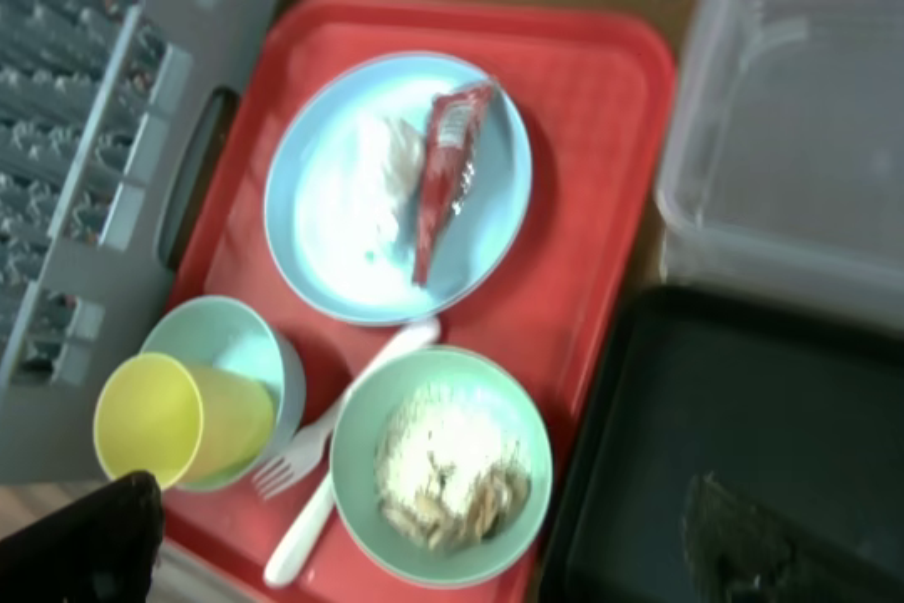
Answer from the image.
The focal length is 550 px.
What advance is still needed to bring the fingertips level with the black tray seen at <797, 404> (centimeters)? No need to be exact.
15 centimeters
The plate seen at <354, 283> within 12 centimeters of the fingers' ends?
No
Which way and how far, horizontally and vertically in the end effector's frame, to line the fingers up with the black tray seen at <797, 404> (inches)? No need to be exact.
7 inches to the right, 4 inches down
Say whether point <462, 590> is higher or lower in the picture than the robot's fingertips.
Lower
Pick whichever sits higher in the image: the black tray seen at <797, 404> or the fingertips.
The black tray seen at <797, 404>
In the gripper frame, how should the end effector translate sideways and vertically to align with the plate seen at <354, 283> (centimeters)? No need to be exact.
5 centimeters to the left, 7 centimeters down
